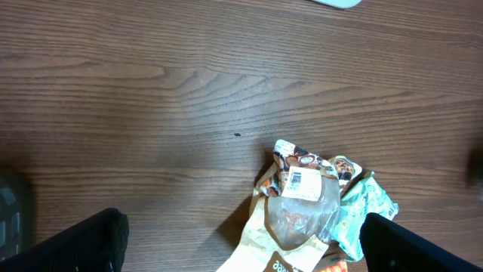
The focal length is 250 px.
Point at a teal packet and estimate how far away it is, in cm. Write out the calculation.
Position in the image: (366, 199)
Opposite edges: (339, 245), (382, 189)
Apparent span = sqrt((382 - 339)**2 + (245 - 189)**2) = 71 px
Real span ~ 10.1 cm
Distance from the camera = focal length * real span / apparent span = 250 * 10.1 / 71 = 35.6 cm
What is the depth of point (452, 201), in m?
0.411
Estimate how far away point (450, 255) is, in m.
0.064
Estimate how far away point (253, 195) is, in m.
0.330
